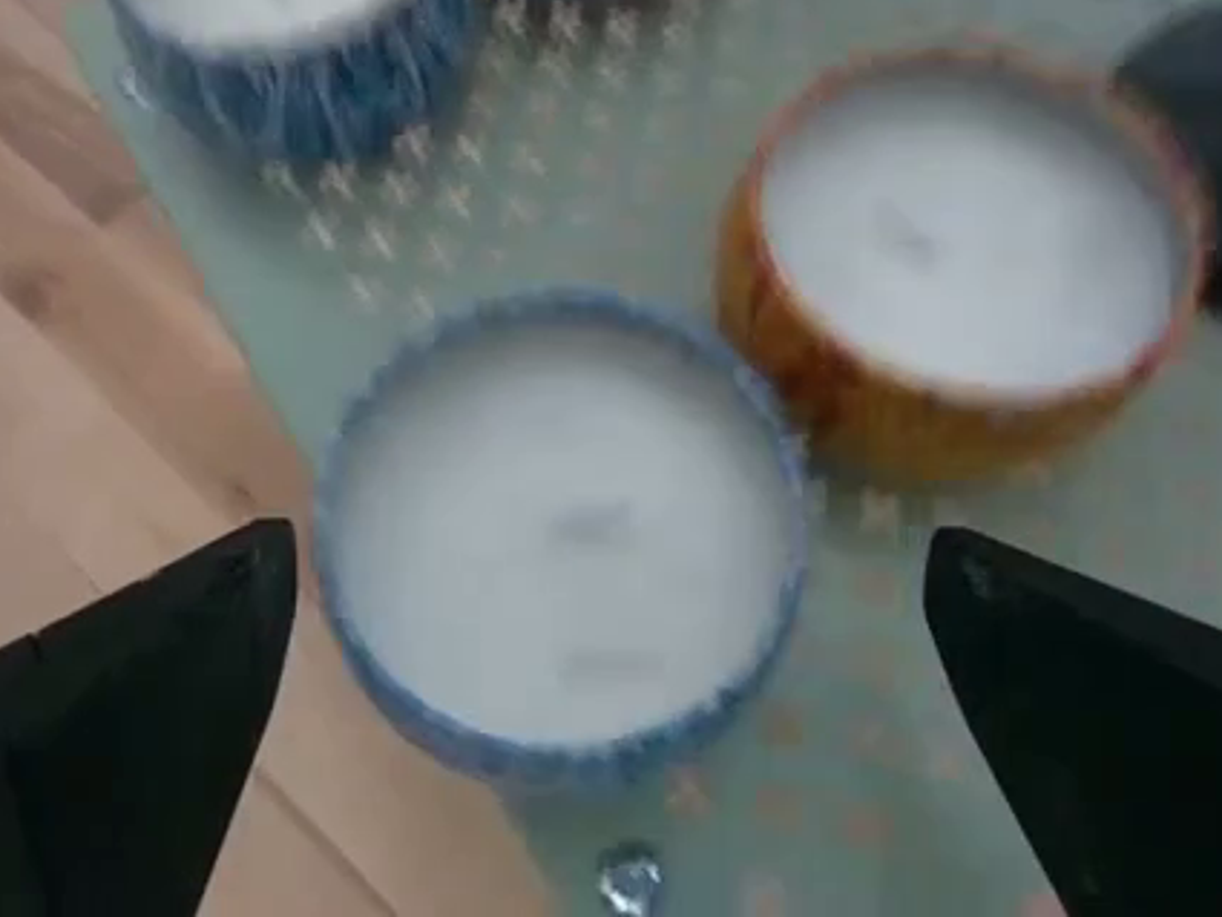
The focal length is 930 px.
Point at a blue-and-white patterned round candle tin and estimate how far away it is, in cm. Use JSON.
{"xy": [562, 490], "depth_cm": 12.0}
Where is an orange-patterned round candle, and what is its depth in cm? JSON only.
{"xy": [964, 245], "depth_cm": 12.4}
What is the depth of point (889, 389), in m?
0.117
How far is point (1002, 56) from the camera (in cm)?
13.4
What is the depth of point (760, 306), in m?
0.127
